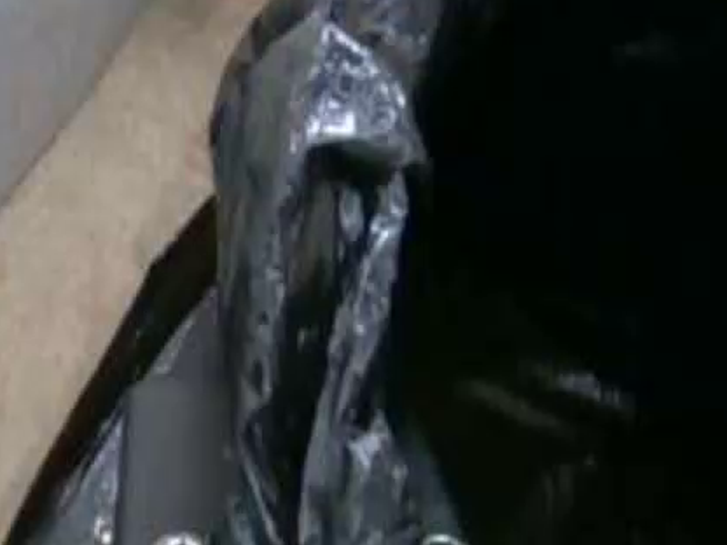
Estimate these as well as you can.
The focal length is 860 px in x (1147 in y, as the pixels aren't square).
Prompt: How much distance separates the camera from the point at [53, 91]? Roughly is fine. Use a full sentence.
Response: The camera sees the point at [53, 91] at a depth of 81cm.

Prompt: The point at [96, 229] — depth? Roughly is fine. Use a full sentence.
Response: Measured from the camera, the point at [96, 229] is 79cm away.

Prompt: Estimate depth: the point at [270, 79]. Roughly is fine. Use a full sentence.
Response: Seen from the camera, the point at [270, 79] lies at a depth of 13cm.

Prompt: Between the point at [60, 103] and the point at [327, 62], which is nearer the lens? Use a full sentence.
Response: Of the point at [327, 62] and the point at [60, 103], the camera is closer to the point at [327, 62].

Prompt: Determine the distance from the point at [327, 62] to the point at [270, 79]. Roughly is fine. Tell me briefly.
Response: Straight-line distance, the point at [327, 62] to the point at [270, 79]: 1cm.

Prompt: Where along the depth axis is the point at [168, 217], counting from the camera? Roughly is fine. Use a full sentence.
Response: Relative to the camera, the point at [168, 217] sits at a depth of 84cm.

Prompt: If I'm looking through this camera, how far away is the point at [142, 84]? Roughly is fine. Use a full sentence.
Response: From the viewpoint of this photo, the point at [142, 84] is 97cm away.

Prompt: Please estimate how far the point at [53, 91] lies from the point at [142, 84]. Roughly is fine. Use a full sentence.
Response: From the point at [53, 91] to the point at [142, 84] it is 17cm.

